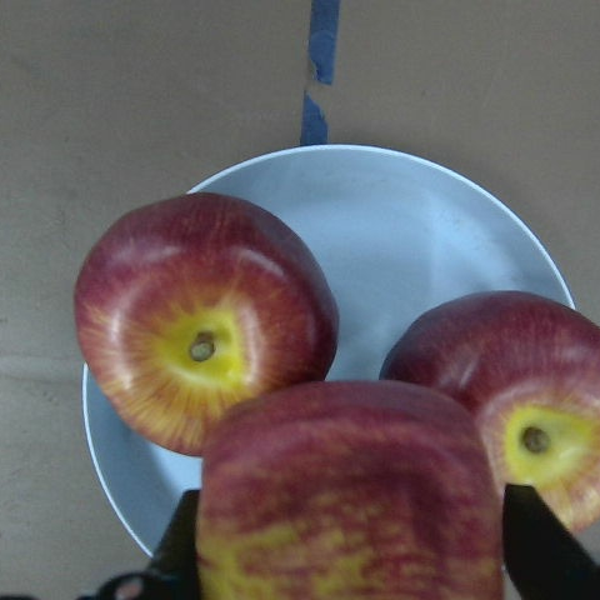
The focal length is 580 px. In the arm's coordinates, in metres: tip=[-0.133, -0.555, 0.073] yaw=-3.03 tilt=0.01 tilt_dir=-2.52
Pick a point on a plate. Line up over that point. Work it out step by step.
Plate: at (404, 236)
Where the gripper would land: (343, 430)
Offset right in the picture ≈ 0.024 m
Offset up in the picture ≈ 0.077 m
Picture right, in the arm's axes = (cos(yaw), sin(yaw)) = (cos(-3.03), sin(-3.03)) = (-0.994, -0.111)
Picture up, in the arm's axes = (-sin(yaw), cos(yaw)) = (0.111, -0.994)
Move = offset right × picture right + offset up × picture up = 0.024 × (-0.994, -0.111) + 0.077 × (0.111, -0.994) = (-0.015, -0.079) m
Target = tip + move = (-0.133, -0.555) + (-0.015, -0.079) = (-0.148, -0.634) m
Length of the move = √((-0.015)² + (-0.079)²) = 0.080 m
Lined up to begin with (within 0.02 m)? 0.080 ≥ 0.02, so no
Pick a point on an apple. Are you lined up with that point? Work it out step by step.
Apple: at (206, 311)
Where the gripper would land: (343, 430)
Offset right in the picture ≈ -0.040 m
Offset up in the picture ≈ 0.057 m
Picture right, in the arm's axes = (cos(yaw), sin(yaw)) = (cos(-3.03), sin(-3.03)) = (-0.994, -0.111)
Picture up, in the arm's axes = (-sin(yaw), cos(yaw)) = (0.111, -0.994)
Move = offset right × picture right + offset up × picture up = -0.040 × (-0.994, -0.111) + 0.057 × (0.111, -0.994) = (0.046, -0.052) m
Target = tip + move = (-0.133, -0.555) + (0.046, -0.052) = (-0.087, -0.607) m
Length of the move = √(0.046² + (-0.052)²) = 0.069 m
Lined up (within 0.02 m)? 0.069 ≥ 0.02, so no
